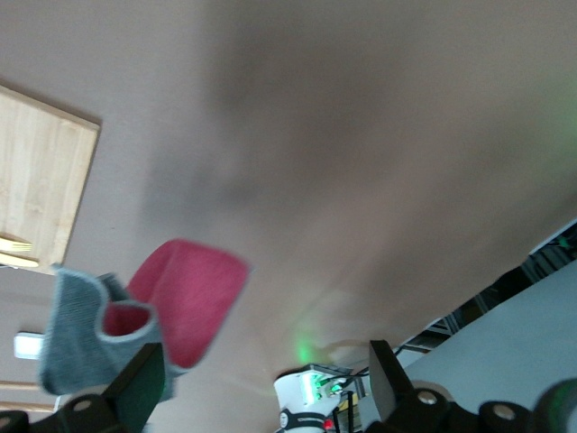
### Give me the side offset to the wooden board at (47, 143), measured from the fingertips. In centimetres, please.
Left: 30.1 cm

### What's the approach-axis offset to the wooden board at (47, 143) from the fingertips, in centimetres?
30.2 cm

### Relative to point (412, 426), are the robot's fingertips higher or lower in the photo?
Higher

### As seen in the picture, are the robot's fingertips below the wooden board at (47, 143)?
Yes

